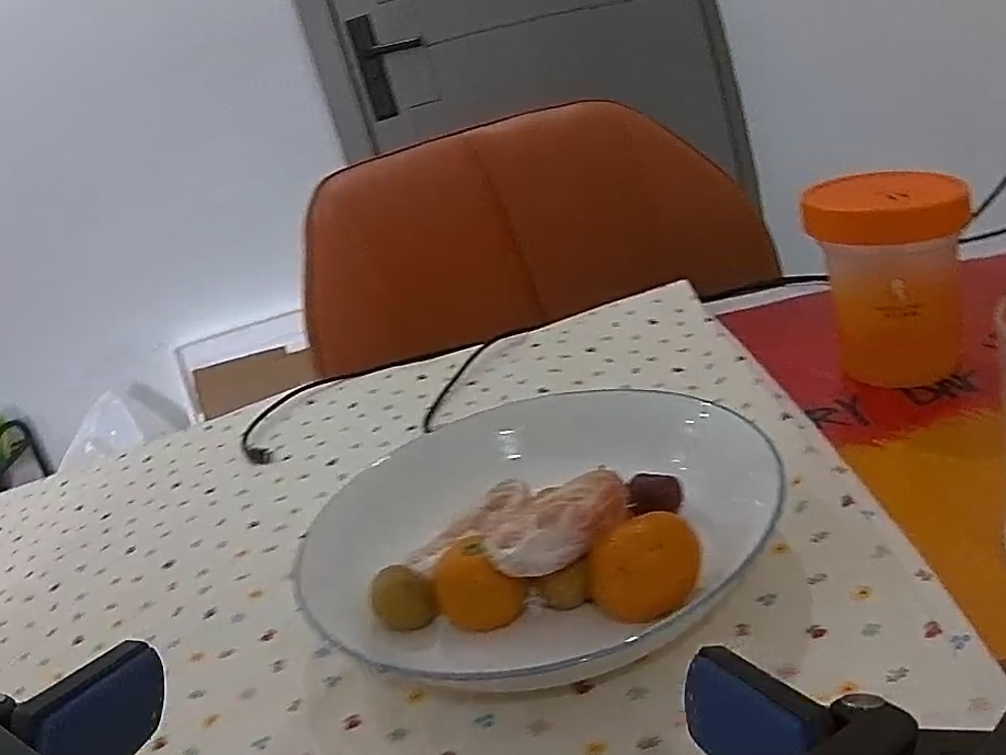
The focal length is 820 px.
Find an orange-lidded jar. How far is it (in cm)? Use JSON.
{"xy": [887, 232], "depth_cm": 36.9}
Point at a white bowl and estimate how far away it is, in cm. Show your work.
Location: (728, 469)
Opposite edges: (311, 619), (781, 463)
Apparent size = √((781 - 311)² + (619 - 463)²) = 495 px
True size ≈ 20.1 cm
Distance = focal length × true size / apparent size = 820 × 20.1 / 495 = 33.3 cm
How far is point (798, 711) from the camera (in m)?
0.09
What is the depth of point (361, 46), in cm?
163.0
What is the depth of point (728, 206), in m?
0.77
